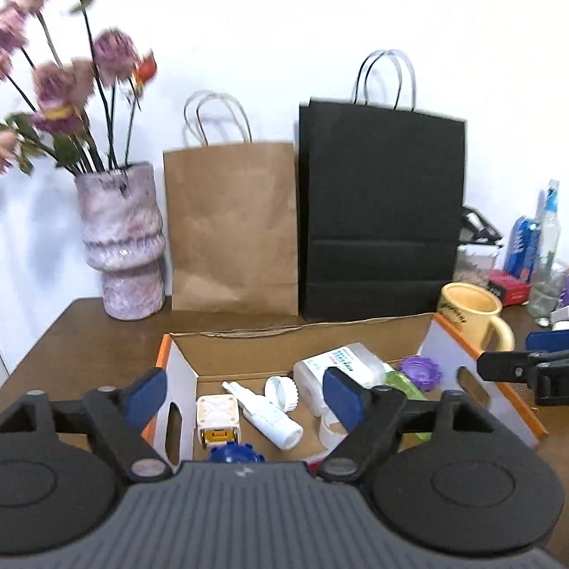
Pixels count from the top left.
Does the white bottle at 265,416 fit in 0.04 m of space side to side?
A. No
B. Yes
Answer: B. Yes
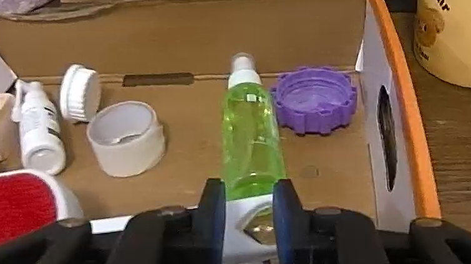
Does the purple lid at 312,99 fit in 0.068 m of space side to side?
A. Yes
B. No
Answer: A. Yes
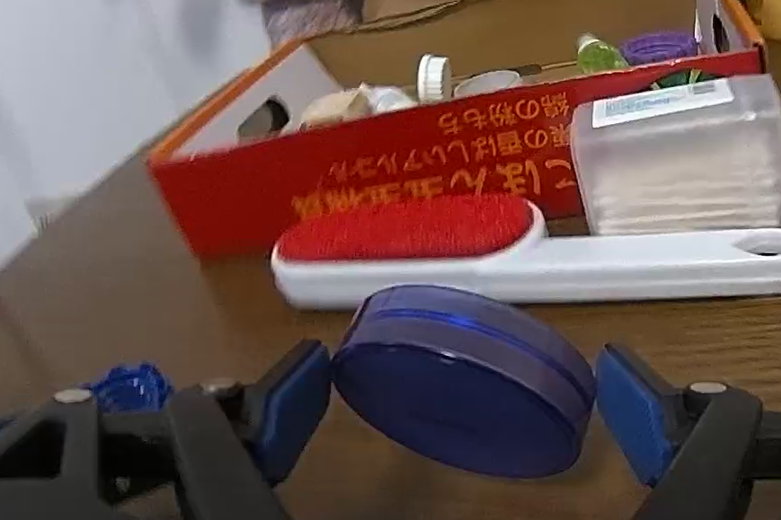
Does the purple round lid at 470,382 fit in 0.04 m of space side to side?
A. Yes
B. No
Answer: B. No
